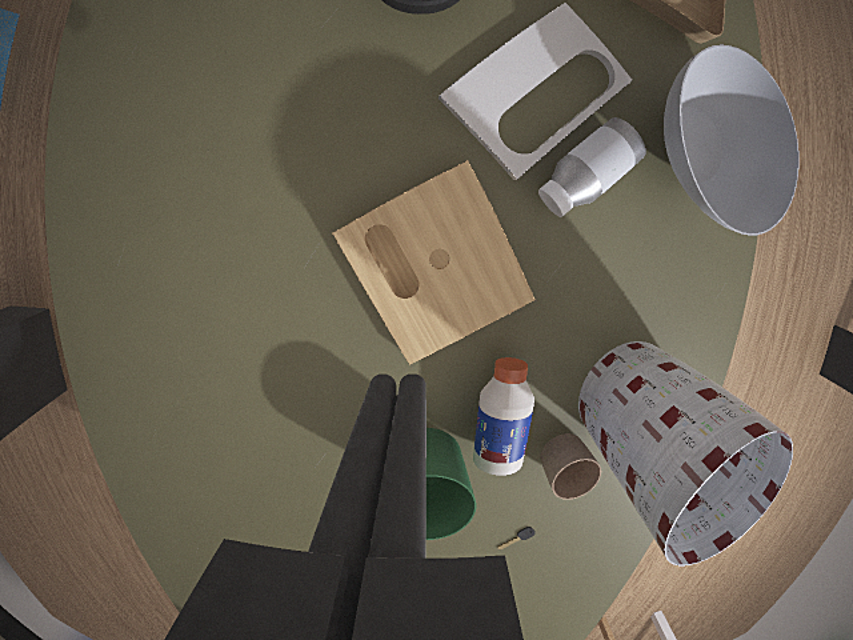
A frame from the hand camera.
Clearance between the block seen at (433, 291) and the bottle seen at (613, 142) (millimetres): 43 mm
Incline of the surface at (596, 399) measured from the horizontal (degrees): 87 degrees
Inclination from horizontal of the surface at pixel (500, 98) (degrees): 0 degrees
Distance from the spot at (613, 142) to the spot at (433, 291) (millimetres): 199 mm
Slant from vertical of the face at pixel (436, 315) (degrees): 90 degrees
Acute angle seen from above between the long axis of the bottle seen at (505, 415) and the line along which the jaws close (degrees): 87 degrees
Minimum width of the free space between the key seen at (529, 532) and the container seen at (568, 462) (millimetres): 99 mm
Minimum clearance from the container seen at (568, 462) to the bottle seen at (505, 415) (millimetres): 32 mm
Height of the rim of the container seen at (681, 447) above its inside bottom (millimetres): 193 mm
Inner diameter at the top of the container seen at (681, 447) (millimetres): 130 mm
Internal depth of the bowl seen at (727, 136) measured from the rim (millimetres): 78 mm
